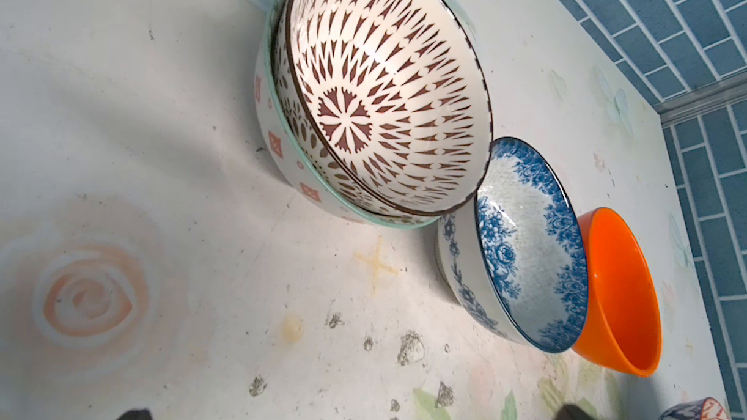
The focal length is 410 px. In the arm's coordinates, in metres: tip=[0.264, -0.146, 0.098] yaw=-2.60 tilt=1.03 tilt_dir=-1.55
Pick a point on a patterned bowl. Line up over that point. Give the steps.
Patterned bowl: at (507, 240)
Going straight down, the gripper lands at: (203, 388)
Error right in the image ≈ 0.193 m
Error up in the image ≈ 0.078 m
Image right, in the arm's axes = (cos(yaw), sin(yaw)) = (cos(-2.60), sin(-2.60)) = (-0.857, -0.516)
Image up, in the arm's axes = (-sin(yaw), cos(yaw)) = (0.516, -0.857)
Move = error right * image right + error up * image up = 0.193 * (-0.857, -0.516) + 0.078 * (0.516, -0.857) = (-0.125, -0.166) m
New position = tip + move = (0.264, -0.146) + (-0.125, -0.166) = (0.139, -0.312) m
Length of the move = sqrt((-0.125)^2 + (-0.166)^2) = 0.208 m
Already lined up (within 0.02 m)? 0.208 >= 0.02, so no
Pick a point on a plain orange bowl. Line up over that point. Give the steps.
Plain orange bowl: at (634, 345)
Going straight down, the gripper lands at: (203, 388)
Error right in the image ≈ 0.299 m
Error up in the image ≈ 0.015 m
Image right, in the arm's axes = (cos(yaw), sin(yaw)) = (cos(-2.60), sin(-2.60)) = (-0.857, -0.516)
Image up, in the arm's axes = (-sin(yaw), cos(yaw)) = (0.516, -0.857)
Move = error right * image right + error up * image up = 0.299 * (-0.857, -0.516) + 0.015 * (0.516, -0.857) = (-0.249, -0.167) m
New position = tip + move = (0.264, -0.146) + (-0.249, -0.167) = (0.015, -0.313) m
Length of the move = sqrt((-0.249)^2 + (-0.167)^2) = 0.300 m
Already lined up (within 0.02 m)? 0.300 >= 0.02, so no
